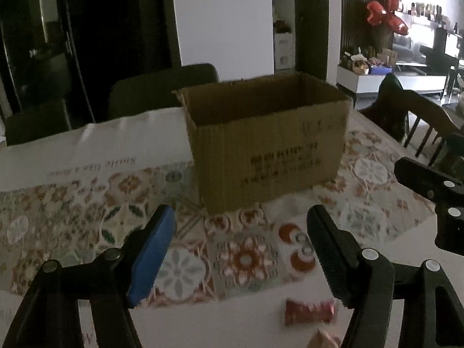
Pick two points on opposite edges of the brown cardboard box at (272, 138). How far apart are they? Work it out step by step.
Physical size ≈ 20.0 cm
Edges: (259, 77), (285, 193)
Apparent size = √((285 − 259)² + (193 − 77)²) = 119 px
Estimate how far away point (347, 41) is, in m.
2.22
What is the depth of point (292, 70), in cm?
349.7
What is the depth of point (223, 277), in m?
0.25
